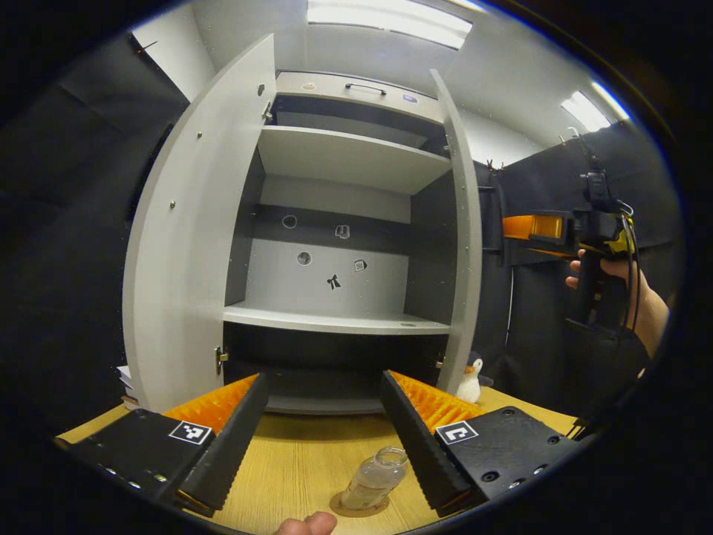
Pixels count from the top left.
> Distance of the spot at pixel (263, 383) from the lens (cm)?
13.3 centimetres
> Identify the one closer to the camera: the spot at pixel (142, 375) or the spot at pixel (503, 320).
The spot at pixel (142, 375)
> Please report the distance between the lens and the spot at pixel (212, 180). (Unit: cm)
23.8 centimetres
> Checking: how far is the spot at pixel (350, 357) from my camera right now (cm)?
70.6 centimetres
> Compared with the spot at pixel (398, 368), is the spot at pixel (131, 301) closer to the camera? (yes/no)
Yes
